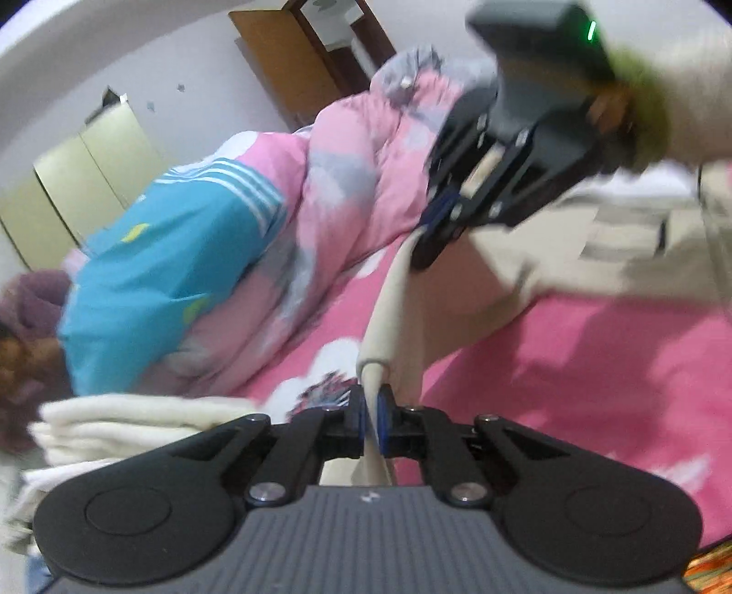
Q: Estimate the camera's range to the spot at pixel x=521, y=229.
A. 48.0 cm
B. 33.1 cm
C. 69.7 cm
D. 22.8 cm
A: A. 48.0 cm
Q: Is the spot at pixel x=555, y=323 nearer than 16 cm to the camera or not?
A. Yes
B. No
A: B. No
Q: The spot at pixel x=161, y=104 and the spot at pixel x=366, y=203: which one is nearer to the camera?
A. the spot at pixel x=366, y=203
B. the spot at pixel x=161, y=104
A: A. the spot at pixel x=366, y=203
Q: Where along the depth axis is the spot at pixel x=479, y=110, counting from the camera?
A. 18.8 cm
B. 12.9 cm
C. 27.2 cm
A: A. 18.8 cm
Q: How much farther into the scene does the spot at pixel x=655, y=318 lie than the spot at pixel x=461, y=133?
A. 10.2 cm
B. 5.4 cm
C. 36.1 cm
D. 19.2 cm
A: B. 5.4 cm
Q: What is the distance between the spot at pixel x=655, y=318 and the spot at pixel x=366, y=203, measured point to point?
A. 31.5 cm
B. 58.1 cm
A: B. 58.1 cm
